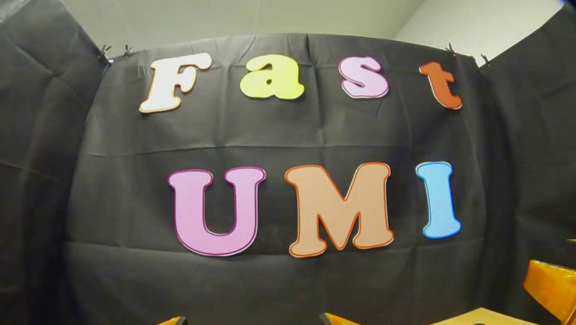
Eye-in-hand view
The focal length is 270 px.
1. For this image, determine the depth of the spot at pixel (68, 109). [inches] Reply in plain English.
The spot at pixel (68, 109) sits 26.0 inches from the camera.
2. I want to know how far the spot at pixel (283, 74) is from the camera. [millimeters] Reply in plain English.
The spot at pixel (283, 74) has a depth from the camera of 906 millimeters.
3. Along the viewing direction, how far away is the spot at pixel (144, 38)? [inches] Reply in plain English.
The spot at pixel (144, 38) has a depth from the camera of 77.3 inches.
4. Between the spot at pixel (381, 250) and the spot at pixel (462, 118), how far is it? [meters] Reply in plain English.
The distance separating the spot at pixel (462, 118) and the spot at pixel (381, 250) is roughly 0.707 meters.
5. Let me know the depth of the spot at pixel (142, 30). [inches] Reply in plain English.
The spot at pixel (142, 30) lies at roughly 73.3 inches from the camera.
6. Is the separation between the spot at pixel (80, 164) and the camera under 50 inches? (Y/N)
Y
